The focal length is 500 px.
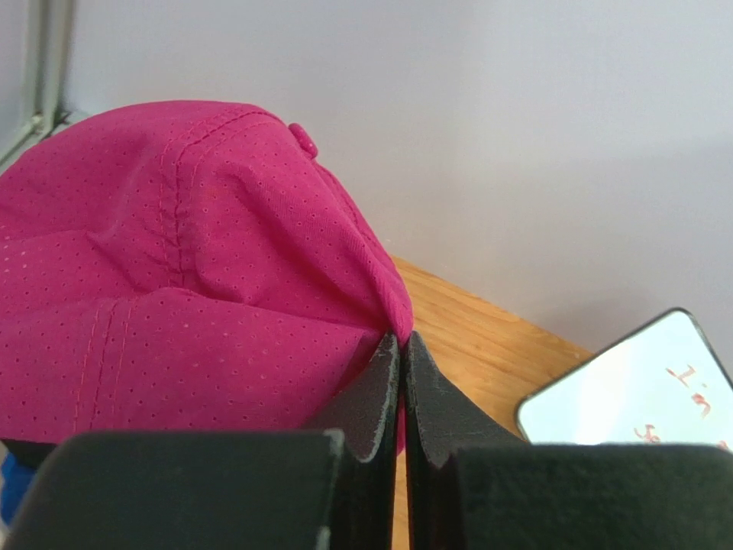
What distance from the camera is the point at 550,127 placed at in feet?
1.813

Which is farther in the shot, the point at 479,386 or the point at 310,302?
the point at 479,386

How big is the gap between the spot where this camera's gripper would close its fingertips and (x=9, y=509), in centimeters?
29.9

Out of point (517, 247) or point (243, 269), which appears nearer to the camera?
point (243, 269)

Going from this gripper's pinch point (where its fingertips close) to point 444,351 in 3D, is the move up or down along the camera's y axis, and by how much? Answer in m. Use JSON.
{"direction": "down", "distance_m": 0.085}

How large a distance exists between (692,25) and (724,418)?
494 mm

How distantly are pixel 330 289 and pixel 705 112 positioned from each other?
0.567 m

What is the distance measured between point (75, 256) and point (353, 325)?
0.261ft

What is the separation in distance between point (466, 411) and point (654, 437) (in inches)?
25.94

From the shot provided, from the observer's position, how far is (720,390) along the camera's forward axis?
62.9 cm

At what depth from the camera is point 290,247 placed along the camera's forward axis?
0.137 meters

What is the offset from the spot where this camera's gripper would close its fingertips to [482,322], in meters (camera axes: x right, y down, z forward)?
(0.169, 0.054, 0.608)

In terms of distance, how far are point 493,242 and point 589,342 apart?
306 millimetres

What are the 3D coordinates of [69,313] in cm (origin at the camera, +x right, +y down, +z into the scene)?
(-7.6, 1.0, 13.3)

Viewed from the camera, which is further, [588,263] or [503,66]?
[588,263]

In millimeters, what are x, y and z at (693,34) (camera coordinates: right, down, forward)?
(321, -236, 459)

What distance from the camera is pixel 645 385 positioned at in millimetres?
622

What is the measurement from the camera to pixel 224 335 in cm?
13.1

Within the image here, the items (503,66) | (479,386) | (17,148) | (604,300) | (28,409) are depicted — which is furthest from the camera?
(604,300)

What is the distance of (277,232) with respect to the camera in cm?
13.7

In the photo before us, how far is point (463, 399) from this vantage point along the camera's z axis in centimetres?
9.2

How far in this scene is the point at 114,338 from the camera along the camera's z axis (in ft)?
0.432

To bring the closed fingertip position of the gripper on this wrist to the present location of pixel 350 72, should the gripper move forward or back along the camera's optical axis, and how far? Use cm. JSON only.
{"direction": "forward", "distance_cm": 39.0}

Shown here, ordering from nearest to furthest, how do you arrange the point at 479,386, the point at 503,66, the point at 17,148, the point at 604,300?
the point at 503,66 → the point at 17,148 → the point at 479,386 → the point at 604,300

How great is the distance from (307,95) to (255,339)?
0.488 metres

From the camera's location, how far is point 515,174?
0.605 metres

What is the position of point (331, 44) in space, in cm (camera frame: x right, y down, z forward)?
(-3.5, -23.9, 51.9)
